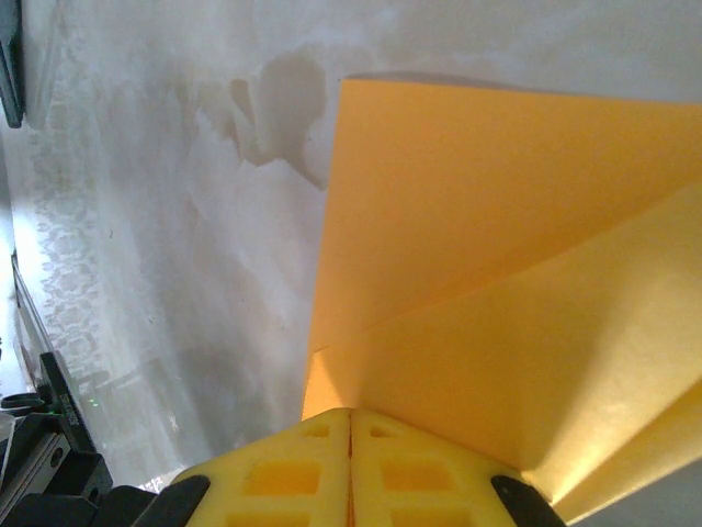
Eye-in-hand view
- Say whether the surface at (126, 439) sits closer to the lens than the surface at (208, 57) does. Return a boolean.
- false
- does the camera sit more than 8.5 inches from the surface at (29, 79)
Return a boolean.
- true
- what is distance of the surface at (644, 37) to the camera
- 2 inches
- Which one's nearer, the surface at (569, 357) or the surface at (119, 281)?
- the surface at (569, 357)
